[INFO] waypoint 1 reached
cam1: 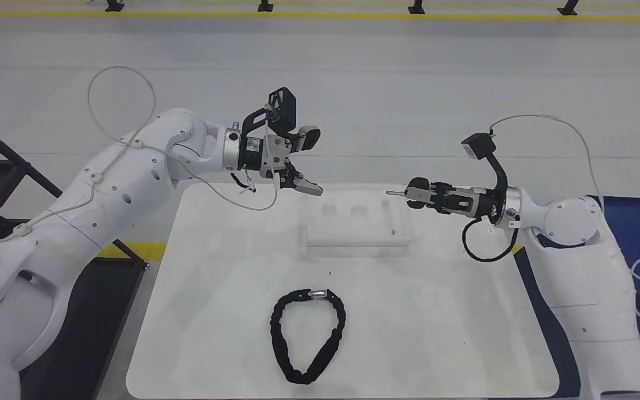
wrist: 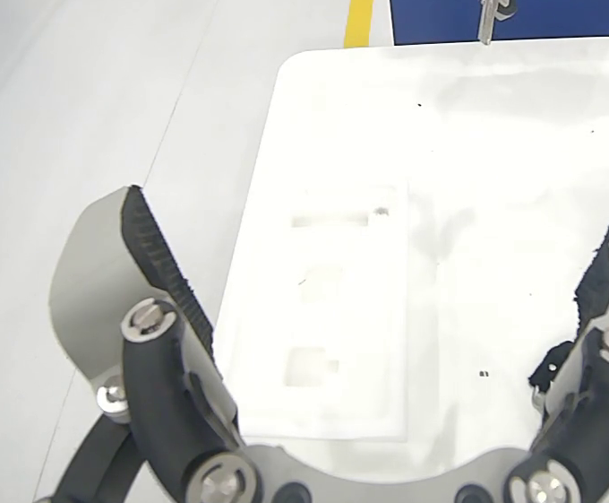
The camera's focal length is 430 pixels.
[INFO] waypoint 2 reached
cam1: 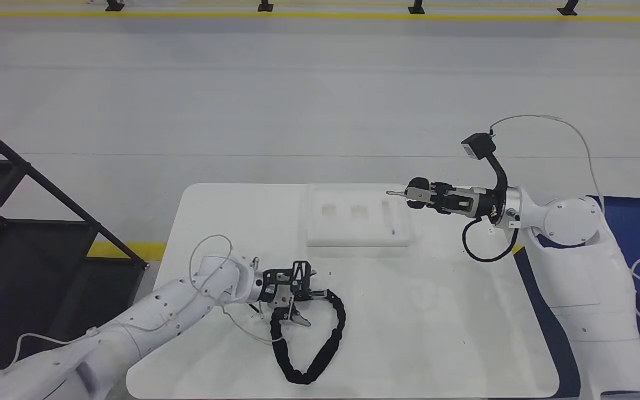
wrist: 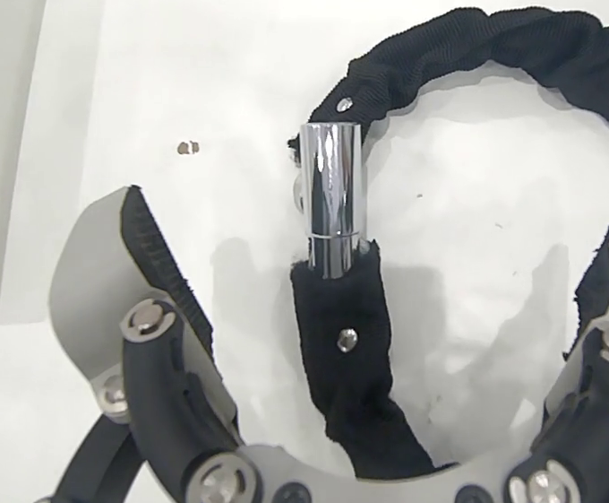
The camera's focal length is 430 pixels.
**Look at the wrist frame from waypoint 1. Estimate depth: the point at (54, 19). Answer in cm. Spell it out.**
two hundred thirteen centimetres

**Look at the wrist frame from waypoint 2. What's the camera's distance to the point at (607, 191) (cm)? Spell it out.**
fourteen centimetres

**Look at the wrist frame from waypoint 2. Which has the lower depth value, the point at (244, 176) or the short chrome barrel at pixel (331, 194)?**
the short chrome barrel at pixel (331, 194)

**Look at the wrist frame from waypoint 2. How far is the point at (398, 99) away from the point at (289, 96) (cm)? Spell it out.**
five centimetres

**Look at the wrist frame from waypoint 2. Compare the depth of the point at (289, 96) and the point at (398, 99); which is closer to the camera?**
the point at (398, 99)

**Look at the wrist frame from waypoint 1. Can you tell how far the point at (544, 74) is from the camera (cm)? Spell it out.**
fifty-eight centimetres

